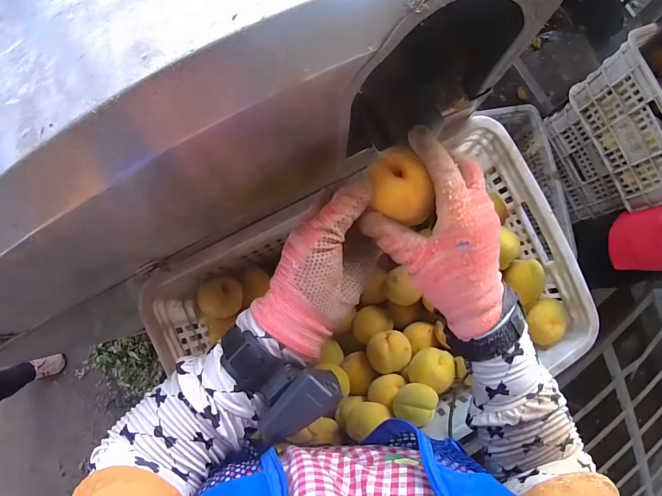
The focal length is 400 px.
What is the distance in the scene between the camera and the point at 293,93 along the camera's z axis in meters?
0.214

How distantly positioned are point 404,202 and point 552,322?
1.187ft

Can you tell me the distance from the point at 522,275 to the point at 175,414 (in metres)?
0.464

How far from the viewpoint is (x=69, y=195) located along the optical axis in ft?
0.631

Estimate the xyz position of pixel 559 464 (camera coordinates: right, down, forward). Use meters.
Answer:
(0.202, 0.196, 0.272)

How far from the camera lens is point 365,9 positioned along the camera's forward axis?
0.195 meters

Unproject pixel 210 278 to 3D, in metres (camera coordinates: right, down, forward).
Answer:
(-0.168, 0.044, 0.542)

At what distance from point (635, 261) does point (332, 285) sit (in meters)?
0.831

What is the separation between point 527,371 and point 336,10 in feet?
1.015

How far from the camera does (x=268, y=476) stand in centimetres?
24.2

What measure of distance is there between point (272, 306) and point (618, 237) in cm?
87.2

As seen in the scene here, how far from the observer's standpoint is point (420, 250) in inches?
11.64

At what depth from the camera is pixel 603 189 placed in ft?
3.114

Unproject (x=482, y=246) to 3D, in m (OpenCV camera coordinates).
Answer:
(0.112, 0.000, 0.280)

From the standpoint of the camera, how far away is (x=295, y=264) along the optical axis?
0.290 metres

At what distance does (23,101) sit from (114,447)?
0.879ft

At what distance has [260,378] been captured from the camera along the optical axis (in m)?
0.288

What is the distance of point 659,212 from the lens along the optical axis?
62.1 centimetres
